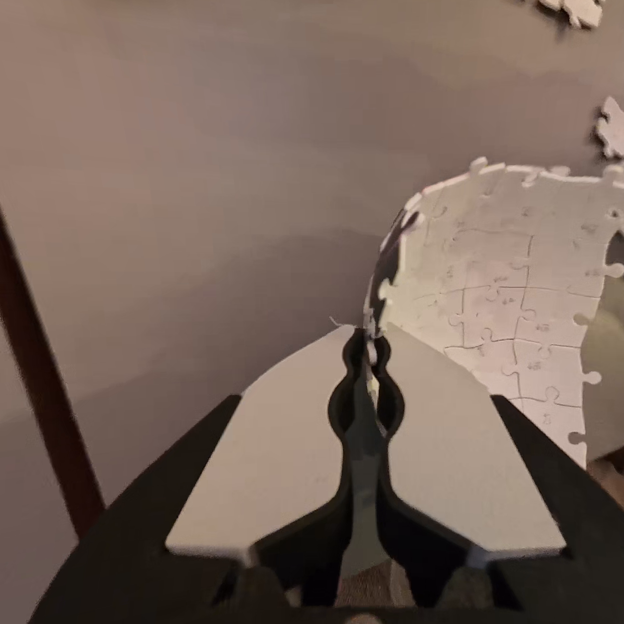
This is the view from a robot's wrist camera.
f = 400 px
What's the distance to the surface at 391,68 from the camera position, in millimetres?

193 mm

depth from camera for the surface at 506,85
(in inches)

8.1 in

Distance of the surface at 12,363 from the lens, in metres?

0.160 m

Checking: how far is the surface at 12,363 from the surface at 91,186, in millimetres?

70 mm

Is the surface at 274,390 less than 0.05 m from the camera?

no

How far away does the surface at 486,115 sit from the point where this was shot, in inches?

7.9 in

